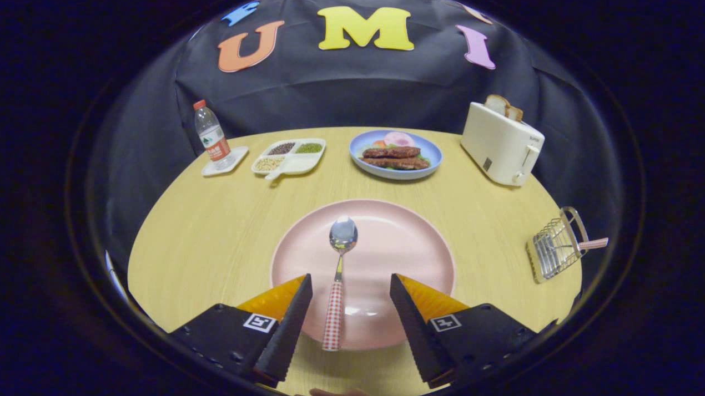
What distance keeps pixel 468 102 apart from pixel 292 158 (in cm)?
72.7

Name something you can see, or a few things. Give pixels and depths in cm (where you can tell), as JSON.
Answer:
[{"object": "red-checked handle", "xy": [595, 243]}, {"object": "spoon", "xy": [341, 259], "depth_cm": 19.9}, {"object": "wire cutlery holder", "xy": [554, 247]}, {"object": "white toaster", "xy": [500, 142], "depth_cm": 25.5}, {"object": "pink plate", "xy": [407, 247], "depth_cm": 20.9}, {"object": "water bottle", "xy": [212, 136]}]

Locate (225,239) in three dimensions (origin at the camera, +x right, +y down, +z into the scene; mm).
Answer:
(-201, 74, 220)

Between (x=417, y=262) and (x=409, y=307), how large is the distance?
0.115 metres

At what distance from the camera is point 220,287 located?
6.19 inches

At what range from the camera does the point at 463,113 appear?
0.564 metres

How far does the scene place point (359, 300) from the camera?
0.518 feet

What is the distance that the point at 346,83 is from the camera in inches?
20.35

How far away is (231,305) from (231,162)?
0.391 meters

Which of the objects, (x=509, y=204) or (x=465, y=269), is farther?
(x=509, y=204)

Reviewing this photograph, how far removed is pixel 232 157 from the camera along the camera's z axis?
1.255 ft

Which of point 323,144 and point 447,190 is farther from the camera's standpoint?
point 323,144

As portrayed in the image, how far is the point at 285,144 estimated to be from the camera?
435 mm

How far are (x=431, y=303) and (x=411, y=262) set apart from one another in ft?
0.362

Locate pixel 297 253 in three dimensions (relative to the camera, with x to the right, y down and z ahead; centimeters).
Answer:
(-6.8, 7.7, 20.4)

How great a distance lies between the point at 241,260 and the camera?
0.196 m

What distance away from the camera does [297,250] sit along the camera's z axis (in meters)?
0.206

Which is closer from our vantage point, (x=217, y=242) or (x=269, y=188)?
(x=217, y=242)
